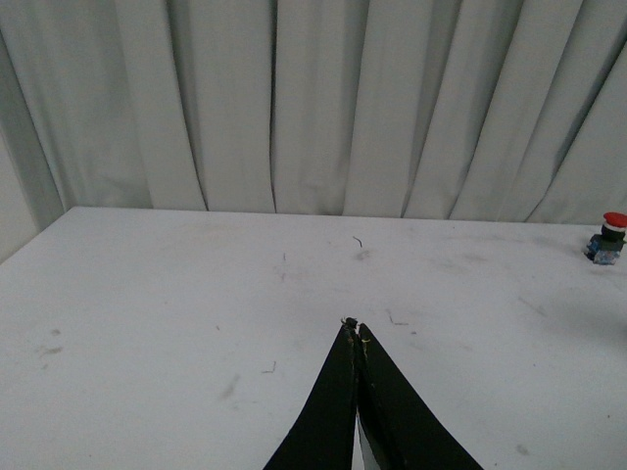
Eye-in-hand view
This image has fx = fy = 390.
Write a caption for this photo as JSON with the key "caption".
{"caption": "A dark gripper over a scuffed white table in front of pale curtains, with a red-topped button at the right edge"}
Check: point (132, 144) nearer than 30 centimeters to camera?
no
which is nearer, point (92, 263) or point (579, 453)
point (579, 453)
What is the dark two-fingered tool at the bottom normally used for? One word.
Gripping
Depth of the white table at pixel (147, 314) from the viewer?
47.5 centimeters
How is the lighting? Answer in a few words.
Soft and fairly even
